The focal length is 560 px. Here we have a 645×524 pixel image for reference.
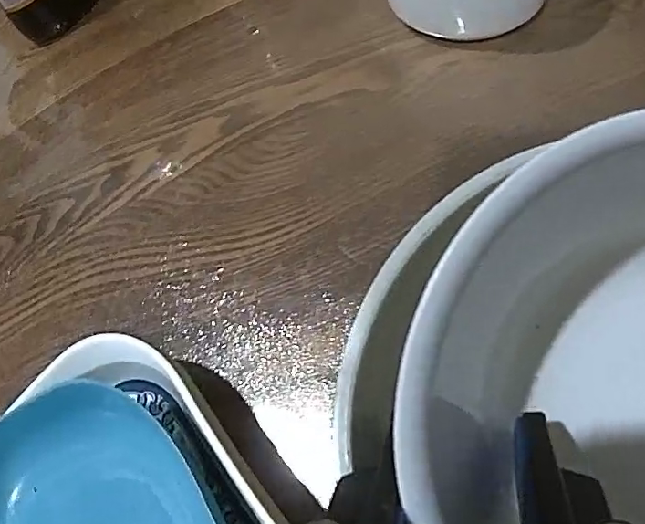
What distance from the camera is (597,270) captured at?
11.4cm

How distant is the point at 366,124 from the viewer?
0.697 ft

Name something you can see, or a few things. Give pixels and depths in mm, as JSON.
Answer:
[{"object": "white oval dish", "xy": [146, 351], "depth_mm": 166}, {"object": "blue dish", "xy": [82, 512], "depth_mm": 170}]

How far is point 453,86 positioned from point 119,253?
150mm

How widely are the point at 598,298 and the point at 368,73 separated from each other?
14.6 cm

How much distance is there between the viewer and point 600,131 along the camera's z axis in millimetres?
89

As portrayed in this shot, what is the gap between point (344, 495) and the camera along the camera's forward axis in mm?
92

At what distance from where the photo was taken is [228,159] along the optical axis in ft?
0.74

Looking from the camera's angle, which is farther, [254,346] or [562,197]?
[254,346]

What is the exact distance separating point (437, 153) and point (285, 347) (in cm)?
8.7

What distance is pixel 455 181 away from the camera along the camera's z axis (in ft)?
0.63

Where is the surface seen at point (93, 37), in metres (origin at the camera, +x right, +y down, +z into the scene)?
(-0.147, -0.132, 0.302)

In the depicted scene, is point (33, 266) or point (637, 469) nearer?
point (637, 469)

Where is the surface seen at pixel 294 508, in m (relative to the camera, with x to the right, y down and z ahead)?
(-0.012, 0.074, 0.161)

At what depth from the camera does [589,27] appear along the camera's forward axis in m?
0.21

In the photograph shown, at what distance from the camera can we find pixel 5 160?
0.919 feet

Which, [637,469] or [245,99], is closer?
[637,469]
